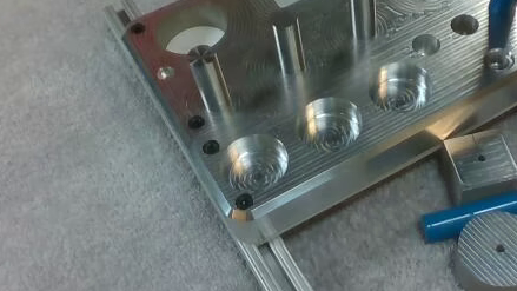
* **the small metal block at (481, 169) camera range (millimetres):** 450
* **grip width for the small metal block at (481, 169) (millimetres):** 43
* **Distance (the small metal block at (481, 169), the grey disc at (499, 250)) (millimetres):** 55
* **distance from camera to the grey disc (millimetres):** 426
